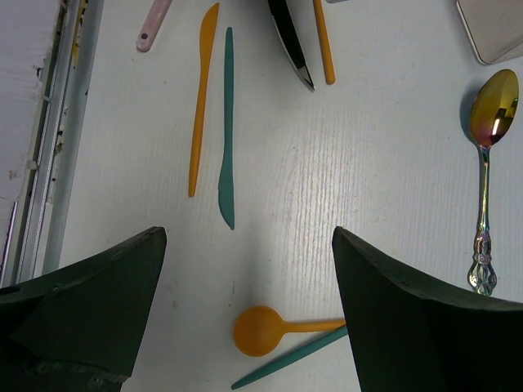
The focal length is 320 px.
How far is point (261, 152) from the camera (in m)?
0.296
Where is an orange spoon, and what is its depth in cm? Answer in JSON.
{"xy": [260, 328], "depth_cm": 27.1}
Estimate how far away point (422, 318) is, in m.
0.068
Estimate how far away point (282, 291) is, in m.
0.284
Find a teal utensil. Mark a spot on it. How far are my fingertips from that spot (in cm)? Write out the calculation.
Where the fingertips would meet: at (248, 236), depth ≈ 14.9 cm
Teal utensil: at (225, 184), depth ≈ 29.2 cm
Ahead = object depth − fingertip depth = 29.2 − 14.9 = 14.3 cm
Right of the fingertips ≈ -2.6 cm
Down from the fingertips ≈ -3.2 cm
Straight-line distance = √(ahead² + right² + down²) = √(14.3² + (-2.6)² + (-3.2)²) = 14.9 cm
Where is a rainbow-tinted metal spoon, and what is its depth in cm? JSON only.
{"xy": [494, 106], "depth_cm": 28.2}
